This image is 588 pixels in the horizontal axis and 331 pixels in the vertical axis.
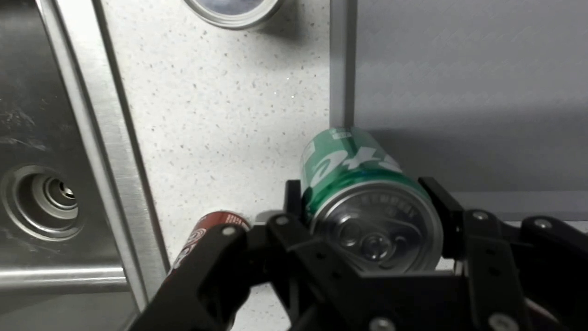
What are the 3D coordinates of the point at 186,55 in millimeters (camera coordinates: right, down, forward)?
(-83, -86, 264)

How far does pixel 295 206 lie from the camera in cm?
14.6

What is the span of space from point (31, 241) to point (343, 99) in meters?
0.511

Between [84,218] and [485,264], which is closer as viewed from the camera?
[485,264]

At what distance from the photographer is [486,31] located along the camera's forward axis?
0.245 metres

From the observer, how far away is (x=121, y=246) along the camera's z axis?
0.336 metres

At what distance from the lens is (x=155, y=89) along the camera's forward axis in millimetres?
275

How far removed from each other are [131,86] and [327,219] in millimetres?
219

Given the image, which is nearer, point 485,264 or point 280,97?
point 485,264

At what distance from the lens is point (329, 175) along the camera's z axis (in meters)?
0.148

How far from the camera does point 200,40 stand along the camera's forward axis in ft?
0.852

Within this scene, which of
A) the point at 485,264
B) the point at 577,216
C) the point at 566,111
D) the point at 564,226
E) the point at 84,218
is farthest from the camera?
the point at 84,218

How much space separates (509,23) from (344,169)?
7.74 inches

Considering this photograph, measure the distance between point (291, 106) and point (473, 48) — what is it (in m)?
0.143

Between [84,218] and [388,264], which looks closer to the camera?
[388,264]

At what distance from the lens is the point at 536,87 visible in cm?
25.8

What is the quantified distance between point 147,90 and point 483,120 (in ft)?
0.893

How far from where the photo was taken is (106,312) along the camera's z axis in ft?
1.663

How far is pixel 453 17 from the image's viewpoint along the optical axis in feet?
0.798

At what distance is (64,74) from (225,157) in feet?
0.474

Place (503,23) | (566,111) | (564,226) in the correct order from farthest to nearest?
(566,111), (503,23), (564,226)

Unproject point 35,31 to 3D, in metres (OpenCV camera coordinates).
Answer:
(-0.292, -0.151, 0.385)

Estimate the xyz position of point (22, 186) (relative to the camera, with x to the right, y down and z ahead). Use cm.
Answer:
(-38.1, 3.0, 48.0)
